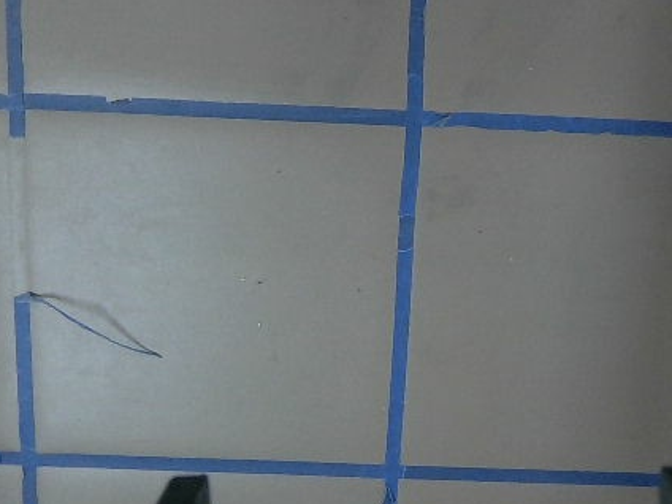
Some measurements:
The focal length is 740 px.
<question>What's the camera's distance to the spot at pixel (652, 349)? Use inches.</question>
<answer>19.1 inches or so.</answer>
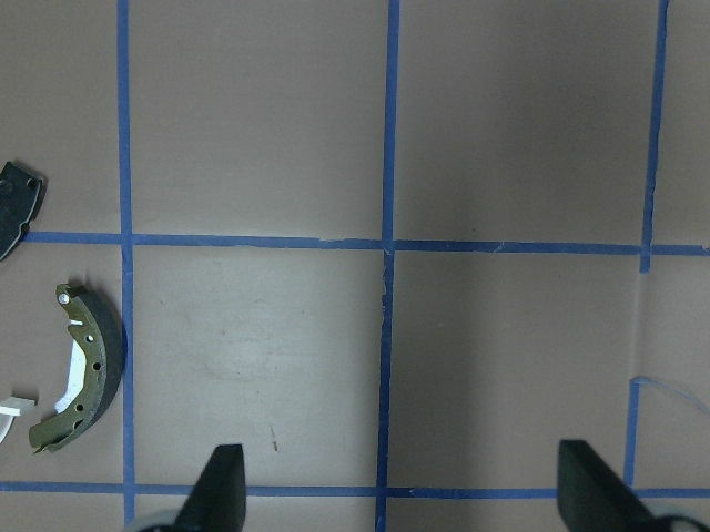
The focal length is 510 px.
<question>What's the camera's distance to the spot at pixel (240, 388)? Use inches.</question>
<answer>19.1 inches or so.</answer>
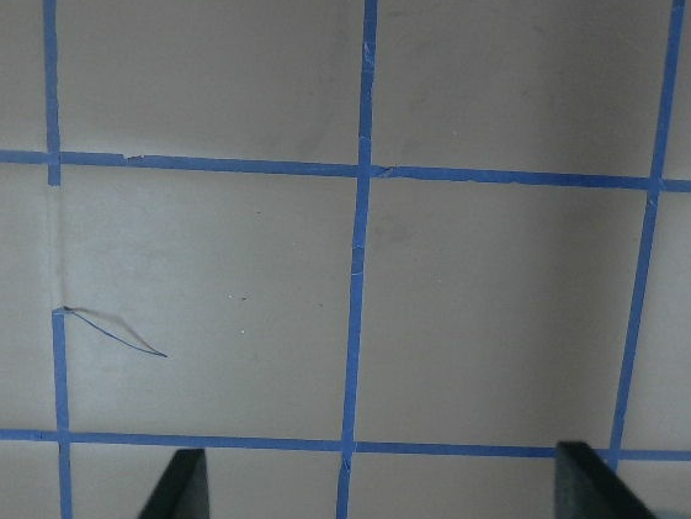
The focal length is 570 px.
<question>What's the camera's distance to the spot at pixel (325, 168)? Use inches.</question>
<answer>18.1 inches or so.</answer>
